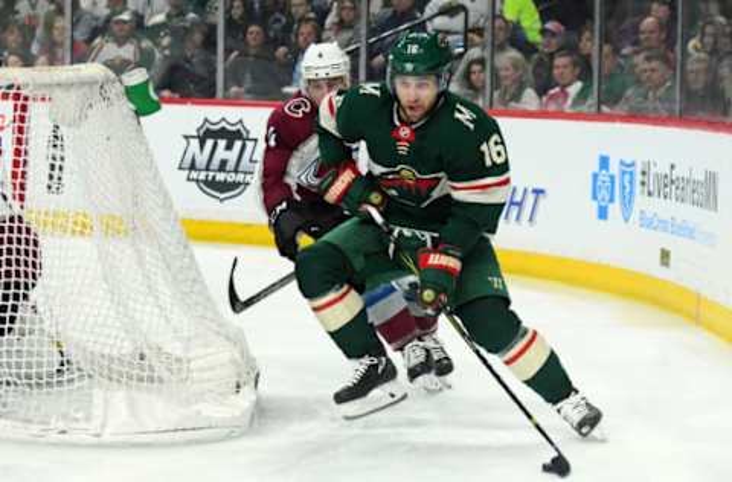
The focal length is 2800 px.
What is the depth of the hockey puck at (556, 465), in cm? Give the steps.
Edge pixels: (541, 465), (570, 465)
Physical span: about 6.7 cm
Span in pixels = 570 - 541 = 29 px
Depth = focal length * physical span / span in pixels = 2800 * 6.7 / 29 = 646.9 cm
